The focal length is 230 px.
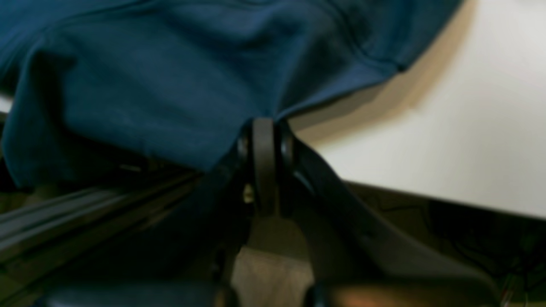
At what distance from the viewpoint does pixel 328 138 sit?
0.372 ft

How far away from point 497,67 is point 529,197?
0.206ft

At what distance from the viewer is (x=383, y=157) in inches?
4.42

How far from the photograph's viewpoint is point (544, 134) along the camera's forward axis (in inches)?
4.03

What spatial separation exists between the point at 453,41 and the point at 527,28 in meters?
0.030

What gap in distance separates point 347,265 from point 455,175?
87 millimetres

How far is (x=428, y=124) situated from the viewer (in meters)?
0.108

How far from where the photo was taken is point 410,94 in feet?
0.351

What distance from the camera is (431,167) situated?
0.363 ft

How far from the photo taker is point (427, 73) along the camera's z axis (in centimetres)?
10.5

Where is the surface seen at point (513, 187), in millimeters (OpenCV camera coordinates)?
(113, 16, 108)

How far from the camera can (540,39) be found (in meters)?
0.097

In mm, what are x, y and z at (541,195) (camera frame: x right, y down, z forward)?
(126, 20, 107)

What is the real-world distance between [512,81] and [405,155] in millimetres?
54

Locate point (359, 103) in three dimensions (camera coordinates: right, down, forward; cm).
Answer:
(4.0, -2.3, 11.0)

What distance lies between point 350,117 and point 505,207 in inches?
3.39

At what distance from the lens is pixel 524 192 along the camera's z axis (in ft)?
0.353
